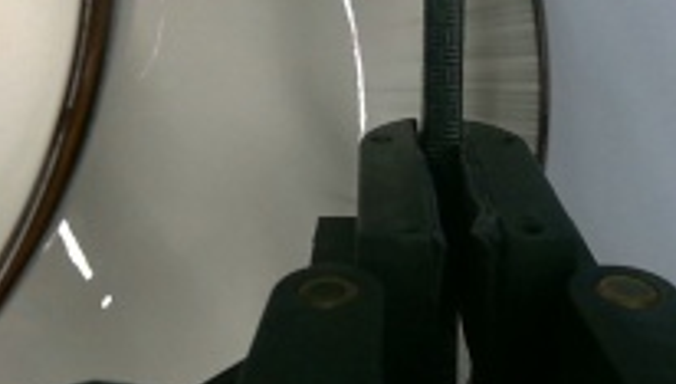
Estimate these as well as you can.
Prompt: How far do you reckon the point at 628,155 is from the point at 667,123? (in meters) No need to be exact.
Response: Roughly 0.01 meters in a straight line.

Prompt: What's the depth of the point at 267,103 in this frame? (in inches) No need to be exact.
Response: About 5 inches from the camera.

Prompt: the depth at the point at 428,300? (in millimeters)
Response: I'd say 77 millimeters.

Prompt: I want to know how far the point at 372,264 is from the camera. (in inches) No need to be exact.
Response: Somewhere near 3 inches.

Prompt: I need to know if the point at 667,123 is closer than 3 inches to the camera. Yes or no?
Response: no

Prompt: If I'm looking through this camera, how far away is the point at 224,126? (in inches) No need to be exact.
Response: 5 inches or so.

